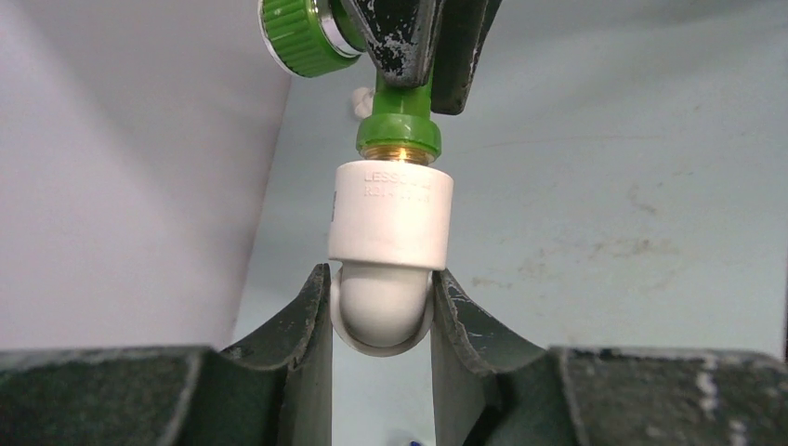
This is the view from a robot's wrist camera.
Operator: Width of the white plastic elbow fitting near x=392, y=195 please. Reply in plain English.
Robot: The white plastic elbow fitting near x=392, y=195 measures 1.4 inches across.
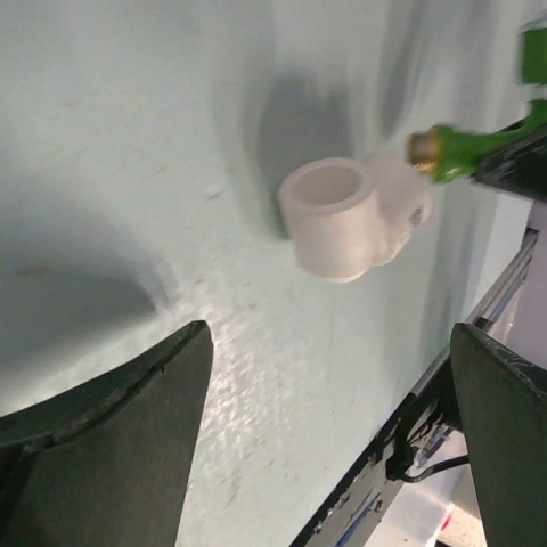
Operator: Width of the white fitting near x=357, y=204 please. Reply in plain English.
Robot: The white fitting near x=357, y=204 measures 1.6 inches across.
